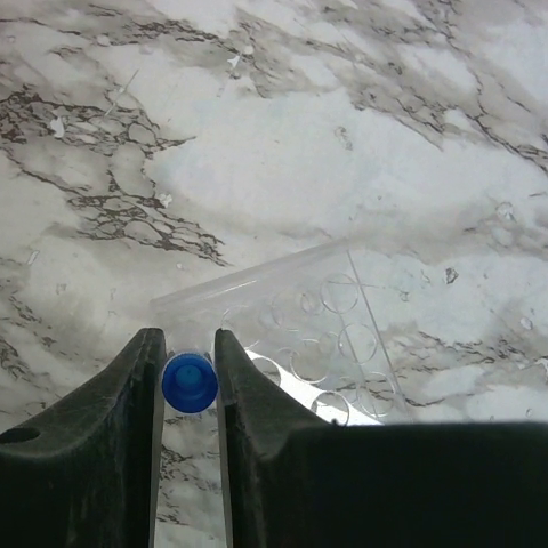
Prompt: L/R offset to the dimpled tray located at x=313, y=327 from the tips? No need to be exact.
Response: 5 cm right

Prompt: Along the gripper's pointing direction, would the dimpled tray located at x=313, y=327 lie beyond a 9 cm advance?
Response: no

